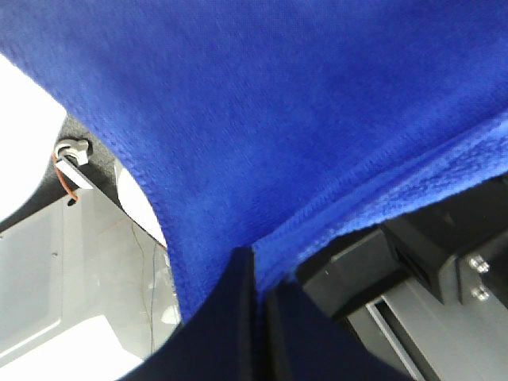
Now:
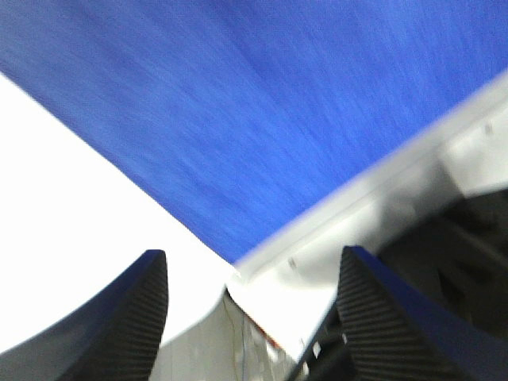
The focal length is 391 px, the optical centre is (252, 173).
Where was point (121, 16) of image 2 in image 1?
out of view
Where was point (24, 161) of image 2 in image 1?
out of view
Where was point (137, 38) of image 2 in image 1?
out of view
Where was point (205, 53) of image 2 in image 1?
out of view
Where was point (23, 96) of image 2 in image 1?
out of view
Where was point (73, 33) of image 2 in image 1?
out of view
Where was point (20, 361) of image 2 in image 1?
on the gripper
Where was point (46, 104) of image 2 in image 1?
out of view
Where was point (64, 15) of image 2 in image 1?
out of view
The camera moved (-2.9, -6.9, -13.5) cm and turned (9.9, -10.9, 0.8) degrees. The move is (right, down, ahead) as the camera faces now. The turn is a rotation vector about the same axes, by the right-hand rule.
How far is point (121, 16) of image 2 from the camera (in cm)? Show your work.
Same point in image 1: out of view, so can't triangulate
Depth ~ 18.3 cm
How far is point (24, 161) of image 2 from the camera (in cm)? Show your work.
Same point in image 1: out of view, so can't triangulate
Depth ~ 20.9 cm
